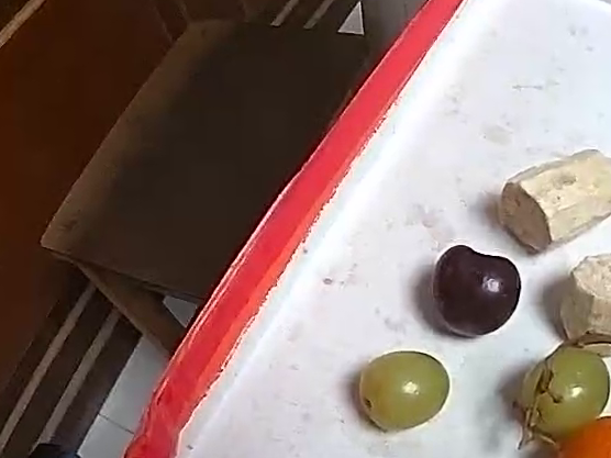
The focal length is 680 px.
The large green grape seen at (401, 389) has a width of 1.1 inches.
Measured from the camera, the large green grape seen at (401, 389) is 7.7 inches away.
